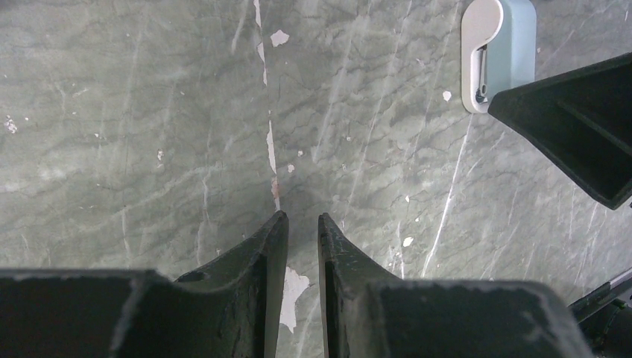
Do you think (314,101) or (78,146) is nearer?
(78,146)

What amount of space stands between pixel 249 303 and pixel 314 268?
0.111 m

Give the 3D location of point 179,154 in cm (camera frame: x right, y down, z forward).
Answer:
(-5.7, -1.1, 13.5)

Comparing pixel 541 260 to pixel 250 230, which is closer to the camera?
pixel 250 230

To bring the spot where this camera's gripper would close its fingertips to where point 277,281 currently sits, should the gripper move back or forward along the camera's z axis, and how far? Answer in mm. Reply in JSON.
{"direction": "back", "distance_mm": 32}

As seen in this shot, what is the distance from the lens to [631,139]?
0.430ft

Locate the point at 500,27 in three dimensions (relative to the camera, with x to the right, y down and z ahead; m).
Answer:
(0.104, -0.086, 0.178)

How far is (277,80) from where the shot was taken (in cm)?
14.9

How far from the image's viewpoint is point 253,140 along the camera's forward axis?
14.9cm

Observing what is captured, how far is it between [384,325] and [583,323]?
441mm

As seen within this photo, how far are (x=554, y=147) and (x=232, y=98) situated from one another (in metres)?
0.159

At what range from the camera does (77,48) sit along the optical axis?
0.372ft

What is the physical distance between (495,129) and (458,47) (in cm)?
6.8

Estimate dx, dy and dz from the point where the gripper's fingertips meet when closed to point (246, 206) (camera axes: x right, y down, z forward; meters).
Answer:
(-0.027, -0.005, 0.004)

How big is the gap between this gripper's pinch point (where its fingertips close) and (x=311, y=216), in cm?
2.2

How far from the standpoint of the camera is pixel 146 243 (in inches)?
5.34

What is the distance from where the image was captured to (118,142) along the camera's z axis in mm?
124

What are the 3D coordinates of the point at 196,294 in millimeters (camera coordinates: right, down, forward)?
(-15, 15, 42)

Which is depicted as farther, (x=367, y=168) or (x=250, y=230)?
(x=367, y=168)

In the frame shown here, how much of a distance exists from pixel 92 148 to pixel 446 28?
0.193m

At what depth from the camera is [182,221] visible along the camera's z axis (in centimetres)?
14.1

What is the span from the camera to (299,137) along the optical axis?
0.522ft

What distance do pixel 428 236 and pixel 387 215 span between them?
0.042 meters

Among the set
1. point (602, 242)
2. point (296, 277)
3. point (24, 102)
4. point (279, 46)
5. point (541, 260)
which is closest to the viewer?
point (24, 102)

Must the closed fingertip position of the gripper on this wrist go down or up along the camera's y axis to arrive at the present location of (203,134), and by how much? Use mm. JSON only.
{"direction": "up", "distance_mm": 37}

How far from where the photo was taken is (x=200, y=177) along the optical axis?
14.1 centimetres

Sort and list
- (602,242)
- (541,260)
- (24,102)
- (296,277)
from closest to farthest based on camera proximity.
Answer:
(24,102) → (296,277) → (541,260) → (602,242)
